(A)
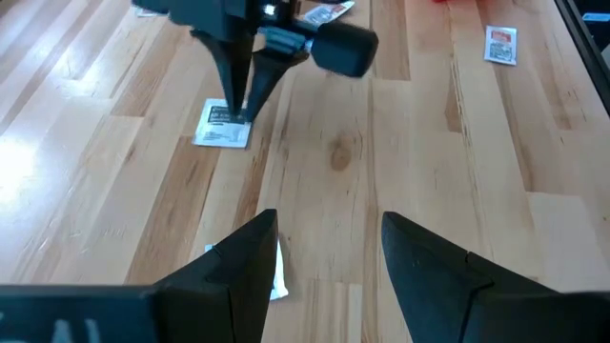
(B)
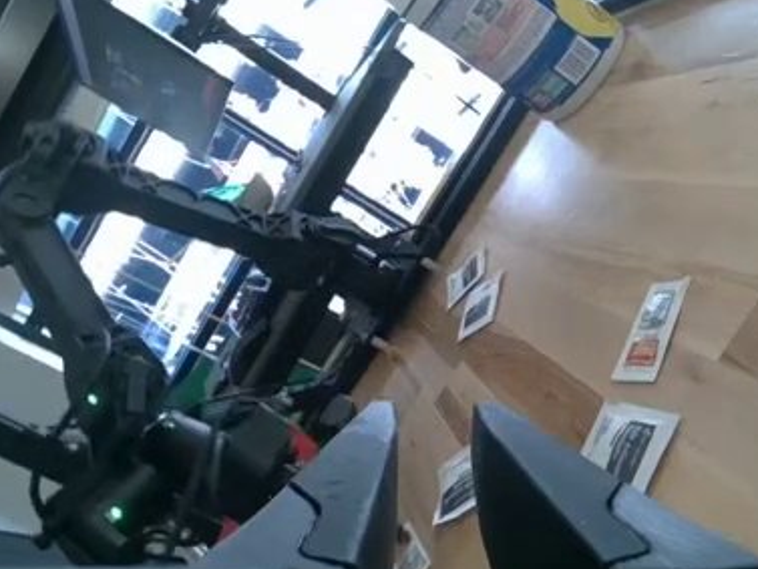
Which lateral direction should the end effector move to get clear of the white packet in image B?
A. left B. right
A.
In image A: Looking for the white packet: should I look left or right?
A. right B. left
A.
